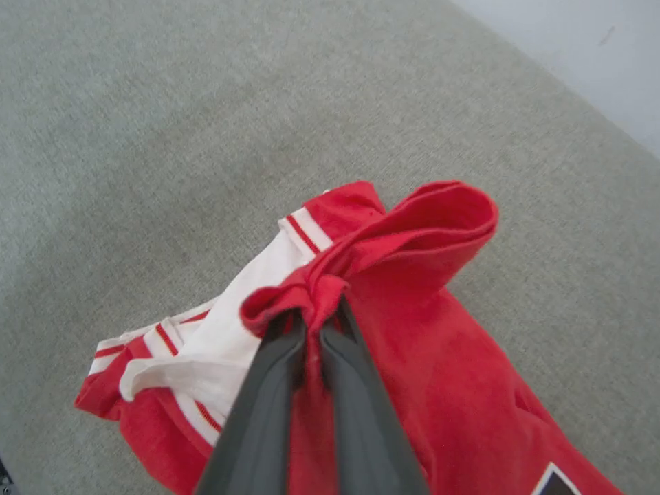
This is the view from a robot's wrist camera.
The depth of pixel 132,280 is 17.1 cm.
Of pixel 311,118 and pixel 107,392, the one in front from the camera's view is pixel 107,392.
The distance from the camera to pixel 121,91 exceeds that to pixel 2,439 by 5.0 cm.
